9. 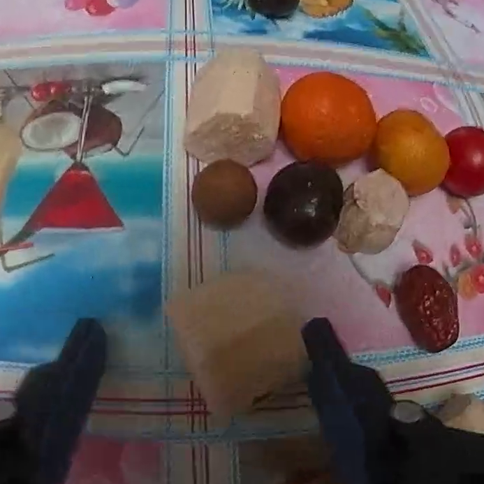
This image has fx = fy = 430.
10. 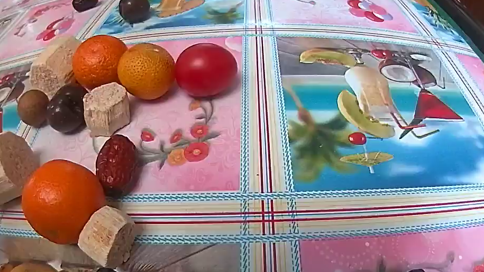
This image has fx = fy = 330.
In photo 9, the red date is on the right.
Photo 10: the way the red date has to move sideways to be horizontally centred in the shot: right.
